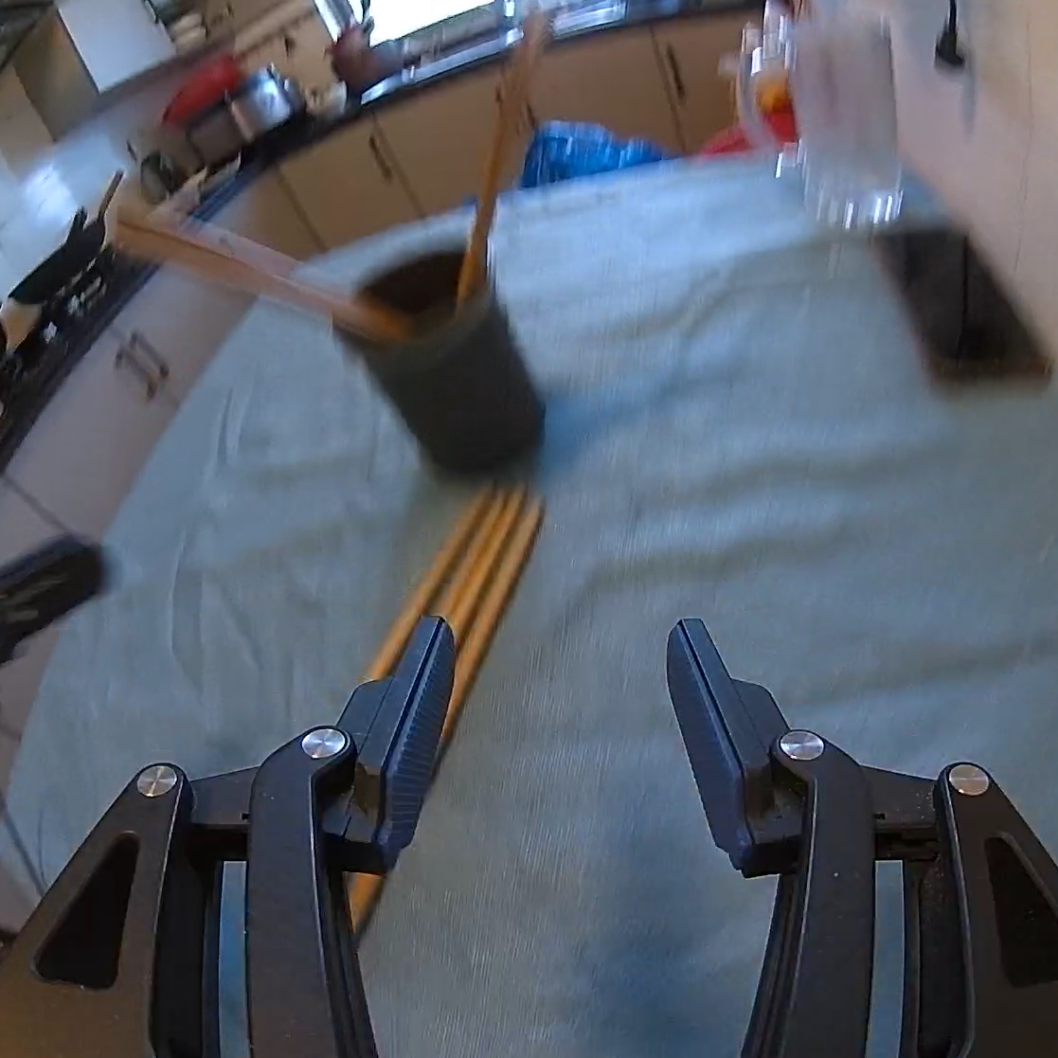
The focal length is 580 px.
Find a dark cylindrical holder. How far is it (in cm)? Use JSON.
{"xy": [460, 385], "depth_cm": 26.0}
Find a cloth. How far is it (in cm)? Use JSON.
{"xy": [918, 560], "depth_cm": 20.2}
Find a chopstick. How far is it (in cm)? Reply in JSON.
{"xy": [539, 29], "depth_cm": 18.3}
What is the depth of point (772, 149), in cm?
39.2
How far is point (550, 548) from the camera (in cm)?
26.4
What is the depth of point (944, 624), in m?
0.182
